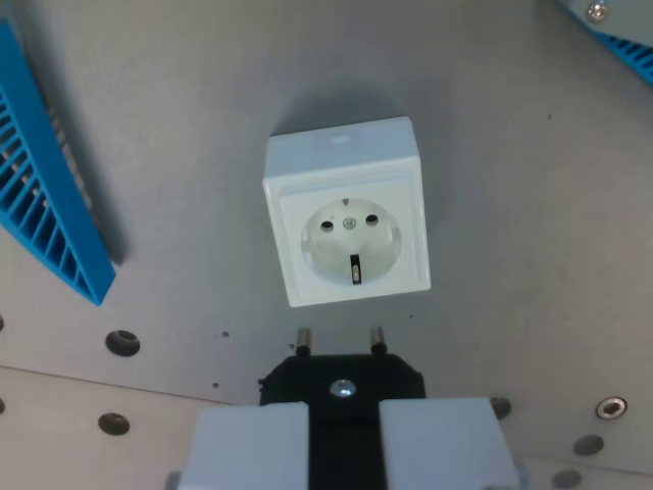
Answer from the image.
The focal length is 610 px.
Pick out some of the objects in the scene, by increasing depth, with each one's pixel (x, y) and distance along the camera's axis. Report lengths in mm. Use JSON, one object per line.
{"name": "white power socket", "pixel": [346, 207], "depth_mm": 253}
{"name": "blue plastic part", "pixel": [42, 205], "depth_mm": 274}

